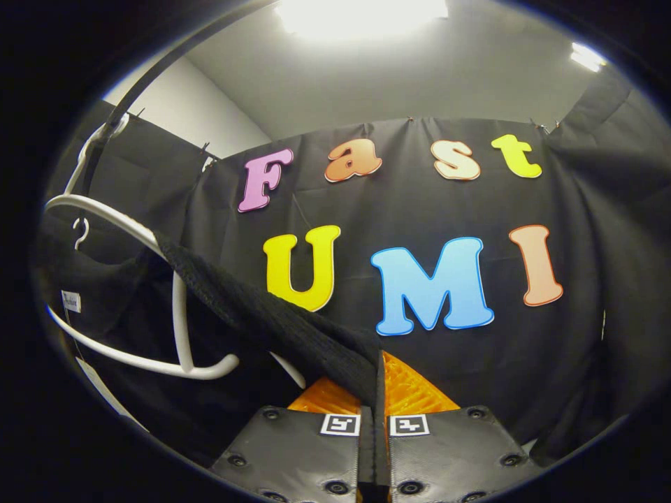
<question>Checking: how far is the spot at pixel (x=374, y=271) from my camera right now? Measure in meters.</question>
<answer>Approximately 0.644 m</answer>
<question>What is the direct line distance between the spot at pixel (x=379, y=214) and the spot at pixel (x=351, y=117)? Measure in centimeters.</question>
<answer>Approximately 195.5 cm</answer>
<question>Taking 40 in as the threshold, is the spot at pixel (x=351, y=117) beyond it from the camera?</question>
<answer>Yes</answer>
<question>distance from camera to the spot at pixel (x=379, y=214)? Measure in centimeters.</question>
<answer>Approximately 70.6 cm</answer>
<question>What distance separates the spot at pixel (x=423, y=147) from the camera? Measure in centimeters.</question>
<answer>Approximately 75.7 cm</answer>
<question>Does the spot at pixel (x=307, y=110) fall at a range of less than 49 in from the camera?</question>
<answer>No</answer>
